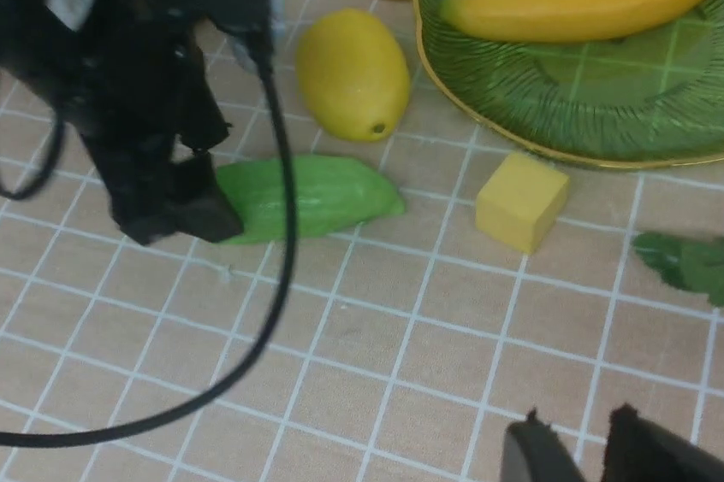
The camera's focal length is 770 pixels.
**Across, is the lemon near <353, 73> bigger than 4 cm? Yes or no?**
yes

